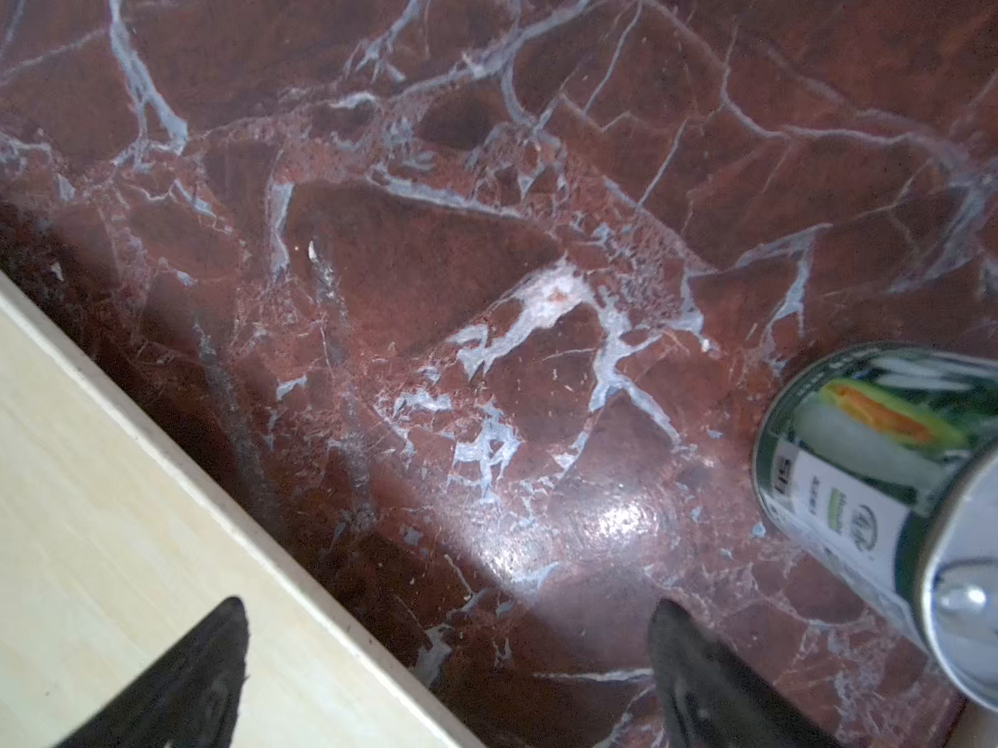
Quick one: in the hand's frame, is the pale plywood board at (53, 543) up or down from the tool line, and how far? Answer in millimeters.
38 mm down
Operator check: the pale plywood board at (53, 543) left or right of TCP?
left
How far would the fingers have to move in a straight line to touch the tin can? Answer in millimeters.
117 mm
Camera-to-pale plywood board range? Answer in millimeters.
161 mm
